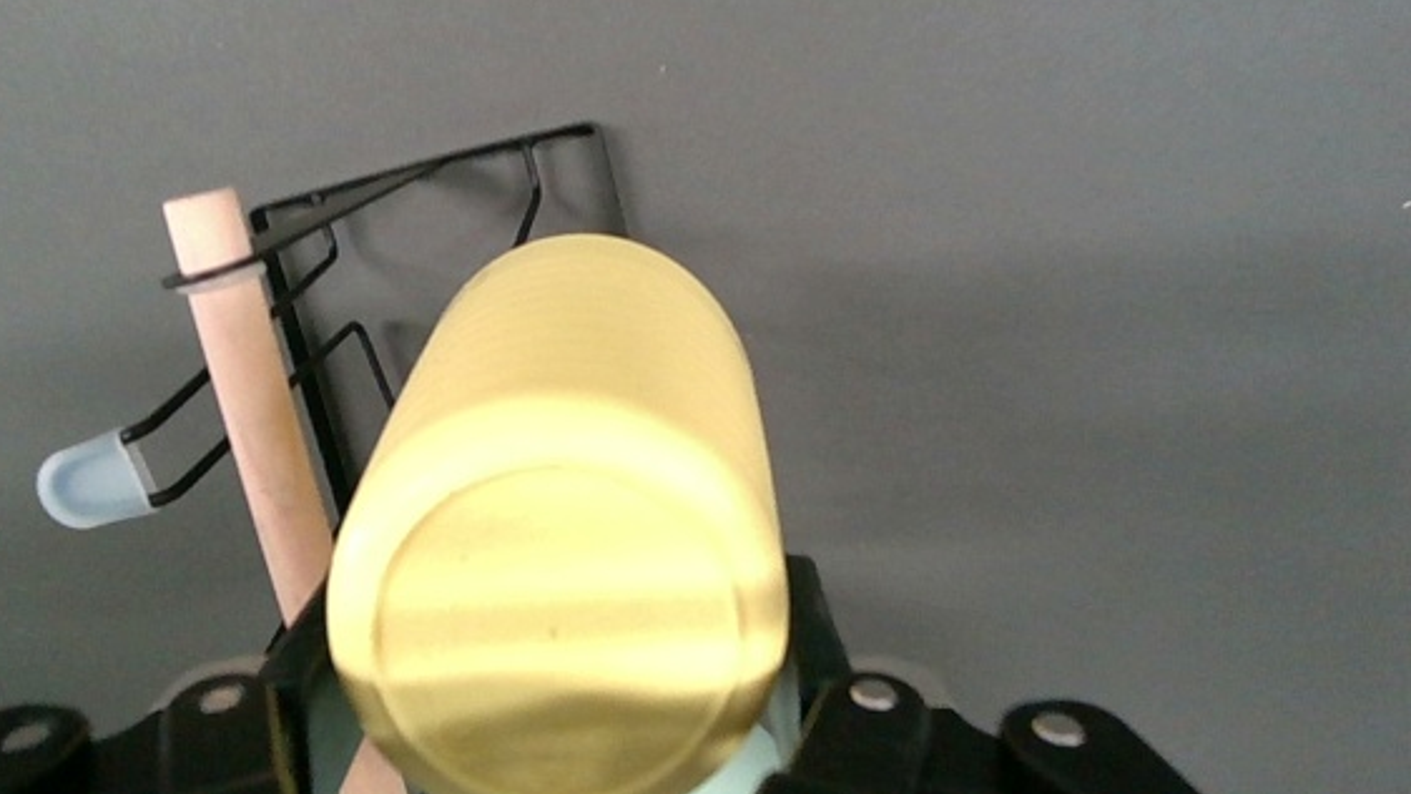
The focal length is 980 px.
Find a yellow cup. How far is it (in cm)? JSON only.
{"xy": [556, 606], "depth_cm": 12.5}
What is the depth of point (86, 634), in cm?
39.7
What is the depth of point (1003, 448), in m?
0.367
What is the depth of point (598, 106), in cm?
34.8
